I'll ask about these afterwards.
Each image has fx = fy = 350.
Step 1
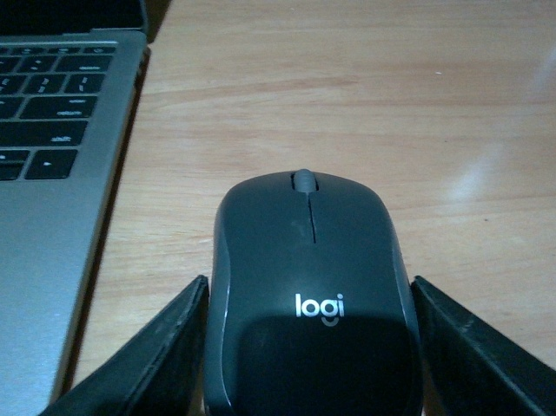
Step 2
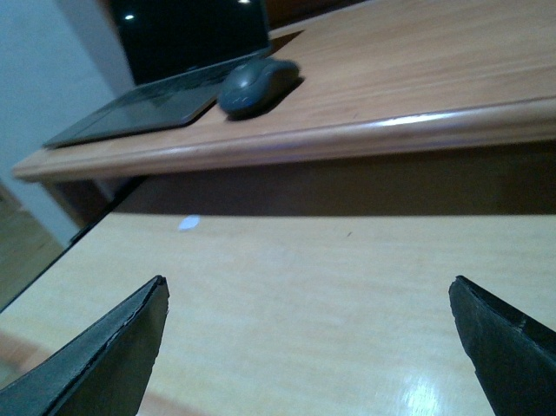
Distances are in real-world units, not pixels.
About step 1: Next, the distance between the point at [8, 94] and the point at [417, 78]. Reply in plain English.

About 217 mm, straight-line.

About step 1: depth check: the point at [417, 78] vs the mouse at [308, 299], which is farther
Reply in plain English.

The point at [417, 78] is the more distant one.

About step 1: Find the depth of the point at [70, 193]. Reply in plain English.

Close to 126 mm.

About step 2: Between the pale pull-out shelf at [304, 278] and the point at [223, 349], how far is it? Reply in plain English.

80 mm or so.

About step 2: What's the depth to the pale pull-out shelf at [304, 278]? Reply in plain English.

That's 272 mm.

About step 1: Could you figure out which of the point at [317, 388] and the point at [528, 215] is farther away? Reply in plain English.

The point at [528, 215], by depth.

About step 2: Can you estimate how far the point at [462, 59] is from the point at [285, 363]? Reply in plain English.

Around 264 mm, point to point.

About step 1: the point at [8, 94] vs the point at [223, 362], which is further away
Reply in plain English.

Farther: the point at [8, 94]

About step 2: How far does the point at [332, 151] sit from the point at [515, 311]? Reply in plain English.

They're about 194 mm apart.

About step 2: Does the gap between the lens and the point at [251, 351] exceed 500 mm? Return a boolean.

False

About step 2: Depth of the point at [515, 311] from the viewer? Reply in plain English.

Its depth is about 83 mm.

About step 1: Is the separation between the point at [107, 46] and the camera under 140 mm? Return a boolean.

False

